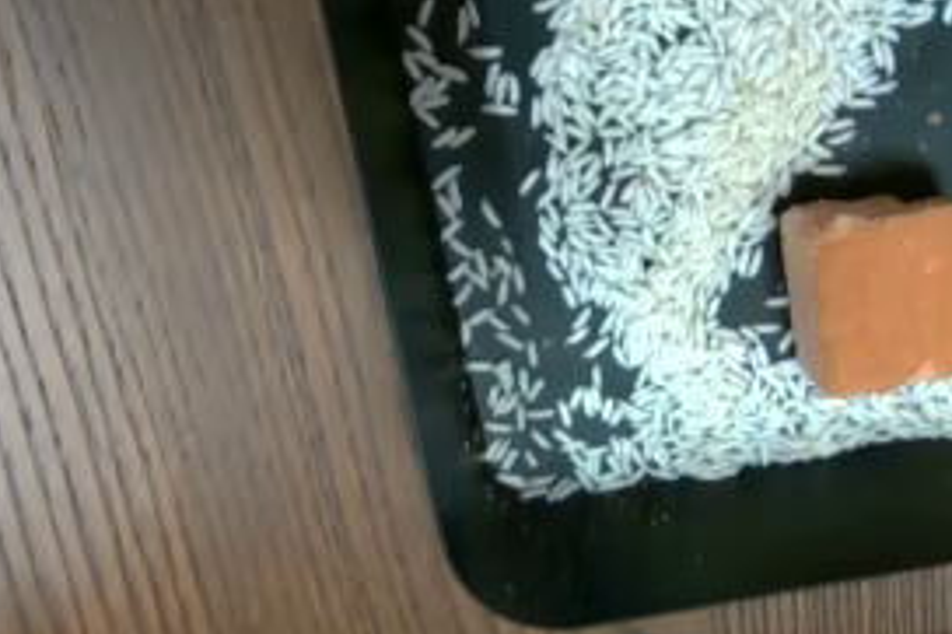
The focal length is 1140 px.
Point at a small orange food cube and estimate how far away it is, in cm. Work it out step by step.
Pixel: (897, 295)
Edge pixels: (887, 197), (887, 390)
Size in pixels = 390 - 197 = 193 px
True size ≈ 3.9 cm
Depth = focal length * true size / size in pixels = 1140 * 3.9 / 193 = 23.0 cm
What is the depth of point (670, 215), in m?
0.239
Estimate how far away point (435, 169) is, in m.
0.235
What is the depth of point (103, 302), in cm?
24.5
